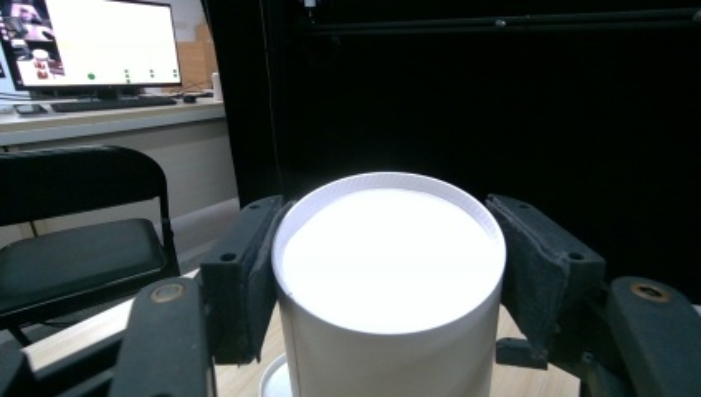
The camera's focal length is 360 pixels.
Question: The cup at (389, 330) vs the spot at (381, 131), which is nearer the lens?
Options: the spot at (381, 131) | the cup at (389, 330)
Answer: the cup at (389, 330)

Question: I'd like the distance from the camera to the spot at (126, 200).
Options: 151 cm | 90 cm
Answer: 90 cm

Question: How far away does the lit monitor at (100, 42) sit from the point where this was shot?
Options: 62 cm | 40 cm | 95 cm | 147 cm
Answer: 147 cm

Question: If I'm looking through this camera, how far away is the spot at (113, 154)?
Options: 47 cm | 80 cm
Answer: 80 cm

Question: Please determine how far apart the cup at (389, 330) and the lit monitor at (100, 42) are.
Options: 124 cm | 82 cm | 187 cm | 282 cm
Answer: 187 cm

